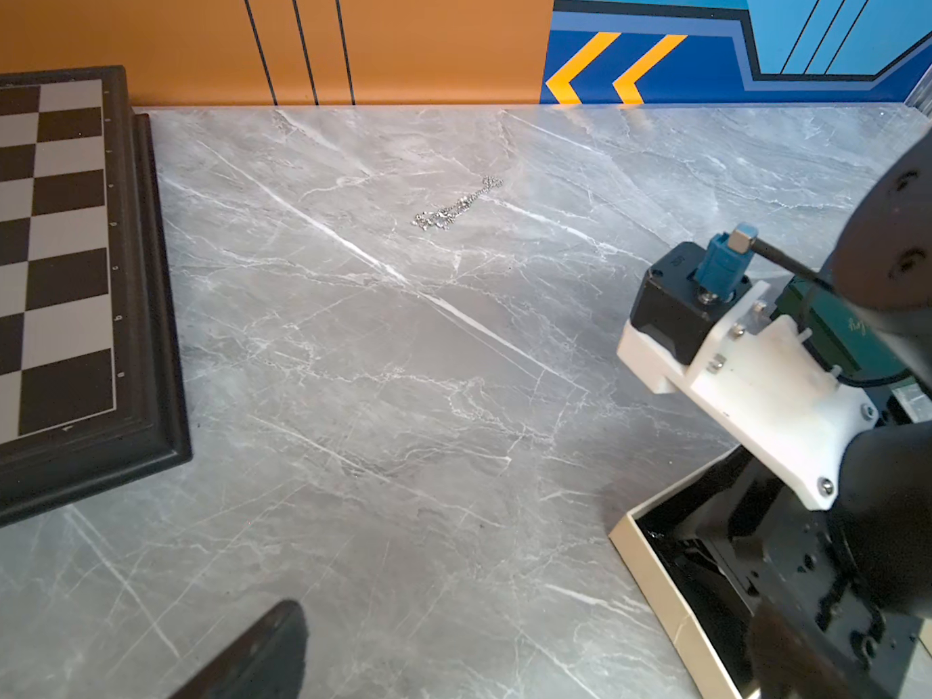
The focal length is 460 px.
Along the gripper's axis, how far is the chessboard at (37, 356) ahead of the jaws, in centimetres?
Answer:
13 cm
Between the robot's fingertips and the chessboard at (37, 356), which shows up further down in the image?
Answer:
The robot's fingertips
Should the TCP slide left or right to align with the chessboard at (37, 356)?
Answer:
Left
